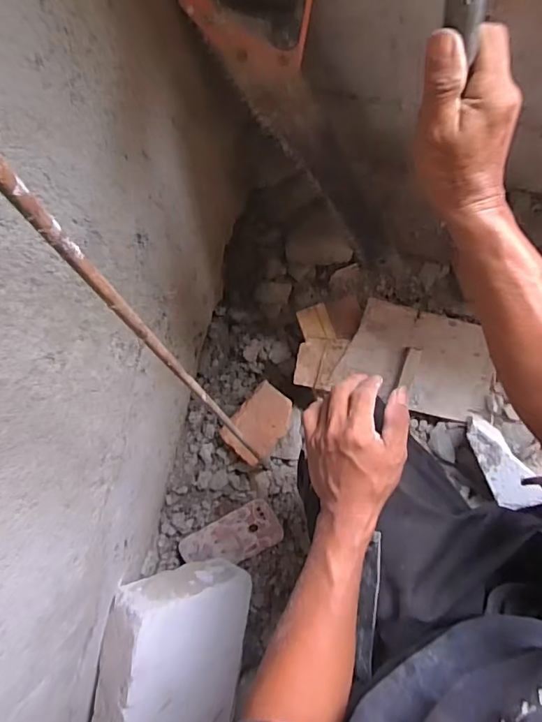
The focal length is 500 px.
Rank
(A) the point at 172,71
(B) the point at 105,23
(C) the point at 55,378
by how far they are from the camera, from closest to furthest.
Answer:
(B) the point at 105,23
(C) the point at 55,378
(A) the point at 172,71

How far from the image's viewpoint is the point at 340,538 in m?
0.428

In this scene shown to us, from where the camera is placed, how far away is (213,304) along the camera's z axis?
0.754 metres

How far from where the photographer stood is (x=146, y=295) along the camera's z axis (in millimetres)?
516

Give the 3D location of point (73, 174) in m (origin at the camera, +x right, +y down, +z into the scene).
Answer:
(-0.136, -0.128, 0.345)

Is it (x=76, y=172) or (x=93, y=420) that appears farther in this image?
(x=93, y=420)

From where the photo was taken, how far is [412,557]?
17.74 inches

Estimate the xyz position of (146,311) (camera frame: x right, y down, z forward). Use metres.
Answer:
(-0.133, -0.053, 0.534)

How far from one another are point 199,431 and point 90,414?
0.329 metres

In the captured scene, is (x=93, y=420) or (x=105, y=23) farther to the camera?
(x=93, y=420)

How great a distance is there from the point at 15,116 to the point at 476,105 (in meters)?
0.276

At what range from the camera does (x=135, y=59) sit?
384 millimetres

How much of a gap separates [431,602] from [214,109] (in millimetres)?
550

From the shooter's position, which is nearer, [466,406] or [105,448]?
[105,448]

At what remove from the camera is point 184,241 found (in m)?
0.578

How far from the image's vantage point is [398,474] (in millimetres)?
442

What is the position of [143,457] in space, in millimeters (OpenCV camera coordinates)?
(-160, 121, 627)

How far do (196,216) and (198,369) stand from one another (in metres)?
0.254

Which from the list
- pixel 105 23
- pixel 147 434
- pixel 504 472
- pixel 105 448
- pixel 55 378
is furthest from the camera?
pixel 504 472

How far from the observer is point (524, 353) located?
359 millimetres

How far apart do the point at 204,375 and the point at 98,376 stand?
1.077 feet

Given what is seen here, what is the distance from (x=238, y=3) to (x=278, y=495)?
2.118 feet

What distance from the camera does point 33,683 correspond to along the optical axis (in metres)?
0.498
